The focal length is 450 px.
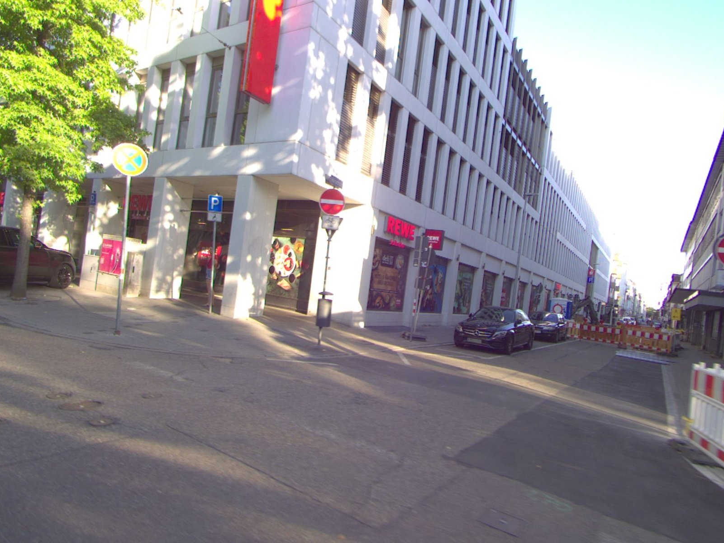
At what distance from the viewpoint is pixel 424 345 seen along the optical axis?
13510 millimetres

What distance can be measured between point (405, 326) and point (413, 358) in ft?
22.8

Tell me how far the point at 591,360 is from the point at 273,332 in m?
11.0

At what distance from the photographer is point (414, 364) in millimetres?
9684

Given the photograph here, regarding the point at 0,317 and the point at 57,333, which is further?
the point at 0,317

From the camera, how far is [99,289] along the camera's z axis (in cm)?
1487

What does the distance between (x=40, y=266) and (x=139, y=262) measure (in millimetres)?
2600

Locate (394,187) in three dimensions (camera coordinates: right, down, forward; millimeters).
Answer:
(1155, -2824, 15684)

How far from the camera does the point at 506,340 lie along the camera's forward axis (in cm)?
1329

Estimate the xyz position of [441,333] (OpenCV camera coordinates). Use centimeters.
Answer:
(318, 238, 1770)

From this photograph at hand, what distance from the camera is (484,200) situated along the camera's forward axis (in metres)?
23.4

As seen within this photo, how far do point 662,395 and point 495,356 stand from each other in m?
4.32

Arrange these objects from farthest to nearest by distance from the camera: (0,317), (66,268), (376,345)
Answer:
1. (66,268)
2. (376,345)
3. (0,317)

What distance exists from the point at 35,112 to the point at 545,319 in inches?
908

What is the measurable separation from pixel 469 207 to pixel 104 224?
51.5 ft

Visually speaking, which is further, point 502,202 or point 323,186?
point 502,202

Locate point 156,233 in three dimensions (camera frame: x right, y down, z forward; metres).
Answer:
(-6.55, -1.15, 14.55)

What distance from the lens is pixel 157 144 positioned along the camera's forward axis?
1573 centimetres

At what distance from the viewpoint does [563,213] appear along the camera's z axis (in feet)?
134

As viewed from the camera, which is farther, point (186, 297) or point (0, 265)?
point (186, 297)

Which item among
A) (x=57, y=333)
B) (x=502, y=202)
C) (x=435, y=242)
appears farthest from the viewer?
(x=502, y=202)

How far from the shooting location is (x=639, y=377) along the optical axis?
1273 cm

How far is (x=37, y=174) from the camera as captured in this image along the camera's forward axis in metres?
11.5
